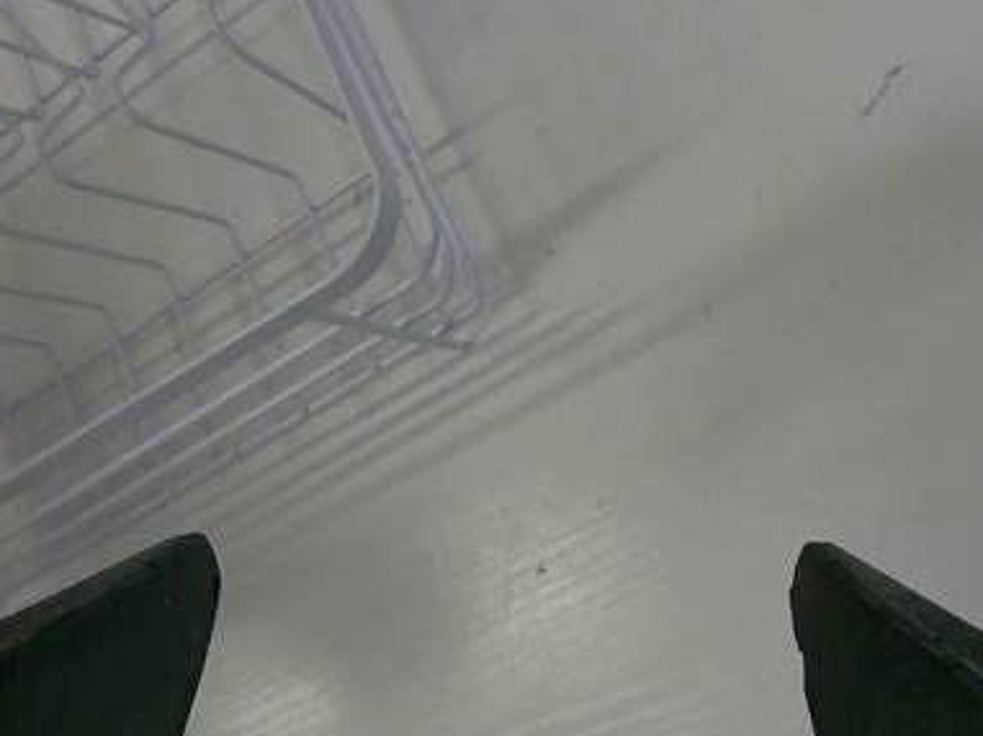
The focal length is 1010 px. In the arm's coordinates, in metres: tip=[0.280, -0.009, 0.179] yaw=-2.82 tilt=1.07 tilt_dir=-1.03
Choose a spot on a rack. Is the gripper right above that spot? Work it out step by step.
Rack: pixel (55, 104)
Going straight down, the gripper lands at: (735, 583)
Offset right in the image ~ -0.273 m
Offset up in the image ~ 0.197 m
Image right, in the arm's axes = (cos(yaw), sin(yaw)) = (cos(-2.82), sin(-2.82)) = (-0.949, -0.316)
Image up, in the arm's axes = (-sin(yaw), cos(yaw)) = (0.316, -0.949)
Move = offset right * image right + offset up * image up = -0.273 * (-0.949, -0.316) + 0.197 * (0.316, -0.949) = (0.321, -0.101) m
Goal = tip + move = (0.280, -0.009) + (0.321, -0.101) = (0.601, -0.110) m
Distance to move = sqrt(0.321**2 + (-0.101)**2) = 0.337 m
Lined up (within 0.02 m)? 0.337 >= 0.02, so no
